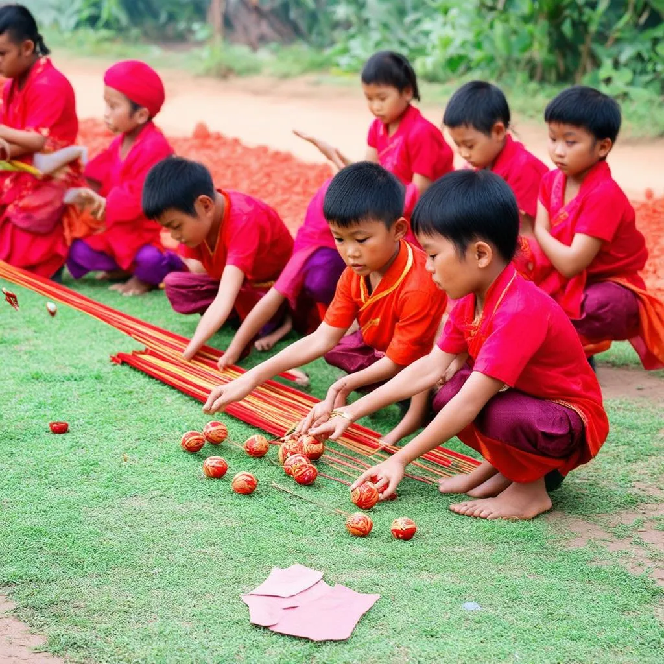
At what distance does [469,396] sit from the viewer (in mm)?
3035

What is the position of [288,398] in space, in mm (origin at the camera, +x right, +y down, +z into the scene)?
(-184, 279, 4121)

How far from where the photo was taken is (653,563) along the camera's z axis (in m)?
2.93

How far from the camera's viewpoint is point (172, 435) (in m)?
3.78

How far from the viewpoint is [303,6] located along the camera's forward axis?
1647 centimetres

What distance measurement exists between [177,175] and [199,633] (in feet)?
8.06

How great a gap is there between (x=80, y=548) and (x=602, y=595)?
1.51 meters

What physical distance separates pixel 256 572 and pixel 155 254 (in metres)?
3.33

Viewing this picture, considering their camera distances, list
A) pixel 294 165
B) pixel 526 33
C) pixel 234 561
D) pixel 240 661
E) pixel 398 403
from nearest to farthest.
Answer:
1. pixel 240 661
2. pixel 234 561
3. pixel 398 403
4. pixel 294 165
5. pixel 526 33

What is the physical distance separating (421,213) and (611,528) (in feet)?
3.88

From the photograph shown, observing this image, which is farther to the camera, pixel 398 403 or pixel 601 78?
pixel 601 78

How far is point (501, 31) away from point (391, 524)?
8.57 meters

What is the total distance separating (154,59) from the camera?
15.4m

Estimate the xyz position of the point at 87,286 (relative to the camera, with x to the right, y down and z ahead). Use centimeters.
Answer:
(-152, -28, 609)

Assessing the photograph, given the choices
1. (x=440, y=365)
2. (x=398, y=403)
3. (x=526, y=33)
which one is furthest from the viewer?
(x=526, y=33)

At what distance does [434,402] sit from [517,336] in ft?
2.13

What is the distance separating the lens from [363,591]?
2.70m

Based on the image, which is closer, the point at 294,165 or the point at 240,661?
the point at 240,661

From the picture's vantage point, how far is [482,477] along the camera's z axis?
343 centimetres

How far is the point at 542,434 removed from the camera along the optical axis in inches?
121

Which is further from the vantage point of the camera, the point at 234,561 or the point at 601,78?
the point at 601,78

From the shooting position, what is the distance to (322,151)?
5.25 m

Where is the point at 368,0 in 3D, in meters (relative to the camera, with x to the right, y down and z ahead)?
(0.52, -4.66, 13.80)
